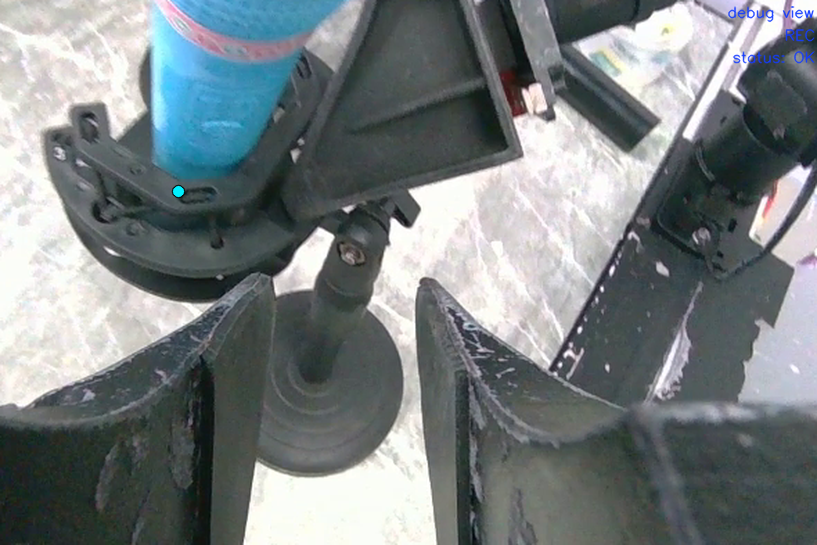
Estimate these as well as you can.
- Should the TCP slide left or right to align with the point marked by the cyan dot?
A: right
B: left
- B
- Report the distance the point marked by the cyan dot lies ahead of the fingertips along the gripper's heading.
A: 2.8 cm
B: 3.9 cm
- B
